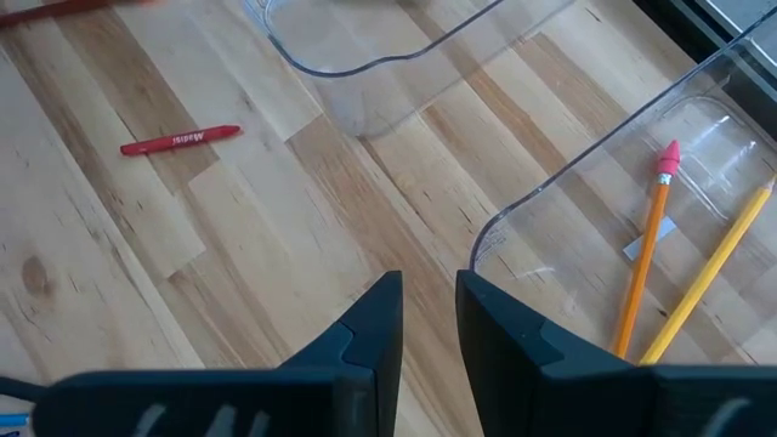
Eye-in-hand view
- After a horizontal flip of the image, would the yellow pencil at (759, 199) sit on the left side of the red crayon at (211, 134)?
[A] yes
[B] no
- [A]
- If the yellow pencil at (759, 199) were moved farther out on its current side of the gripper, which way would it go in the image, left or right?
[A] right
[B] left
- [A]
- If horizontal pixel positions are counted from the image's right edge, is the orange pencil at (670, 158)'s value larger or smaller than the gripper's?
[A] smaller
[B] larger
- [A]
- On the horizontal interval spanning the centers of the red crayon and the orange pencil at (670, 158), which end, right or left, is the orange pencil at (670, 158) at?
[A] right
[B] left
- [A]
